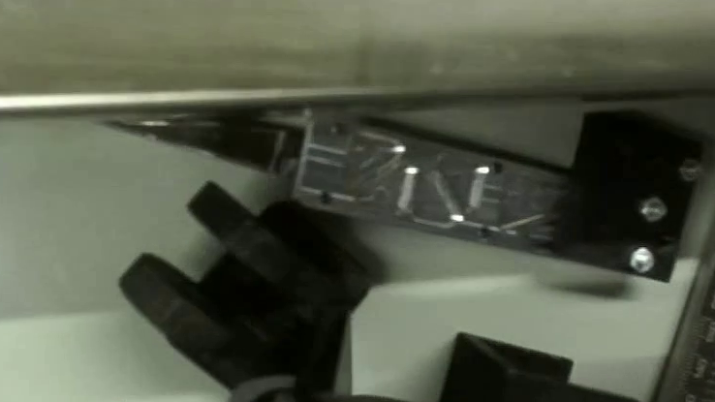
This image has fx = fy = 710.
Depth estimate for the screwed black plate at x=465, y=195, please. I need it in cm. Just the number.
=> 16.2
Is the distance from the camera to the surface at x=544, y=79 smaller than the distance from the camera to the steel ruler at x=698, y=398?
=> yes
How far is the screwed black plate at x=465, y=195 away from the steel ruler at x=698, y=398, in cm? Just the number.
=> 8.5
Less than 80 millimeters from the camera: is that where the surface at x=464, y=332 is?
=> no
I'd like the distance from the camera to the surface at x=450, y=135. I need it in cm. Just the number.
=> 16.8
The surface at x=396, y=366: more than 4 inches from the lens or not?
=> yes
